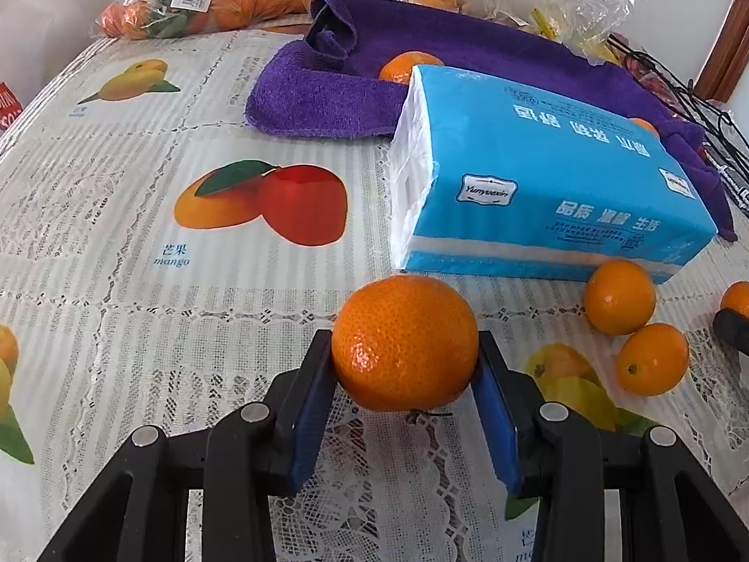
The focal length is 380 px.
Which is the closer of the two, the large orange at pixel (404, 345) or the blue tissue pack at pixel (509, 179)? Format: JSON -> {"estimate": "large orange"}
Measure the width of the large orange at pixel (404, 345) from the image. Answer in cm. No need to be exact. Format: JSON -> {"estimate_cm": 4}
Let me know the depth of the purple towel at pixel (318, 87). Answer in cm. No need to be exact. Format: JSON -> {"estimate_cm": 18}
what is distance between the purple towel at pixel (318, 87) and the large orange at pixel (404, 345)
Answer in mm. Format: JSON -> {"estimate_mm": 145}
